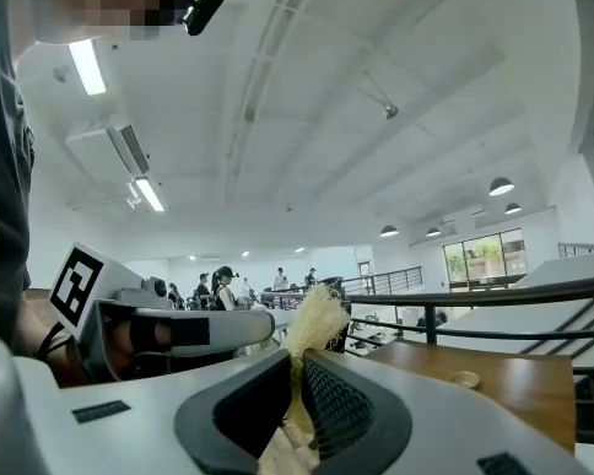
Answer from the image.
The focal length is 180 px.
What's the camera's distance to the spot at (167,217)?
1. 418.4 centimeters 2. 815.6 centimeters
1
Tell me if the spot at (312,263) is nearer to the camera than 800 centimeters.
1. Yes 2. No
1
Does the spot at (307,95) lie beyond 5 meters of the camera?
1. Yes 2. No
2
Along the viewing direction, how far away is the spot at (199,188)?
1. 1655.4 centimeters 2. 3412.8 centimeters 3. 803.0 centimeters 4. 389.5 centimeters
4
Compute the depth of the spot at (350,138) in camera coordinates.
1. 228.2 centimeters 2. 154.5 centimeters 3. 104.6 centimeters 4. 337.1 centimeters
4
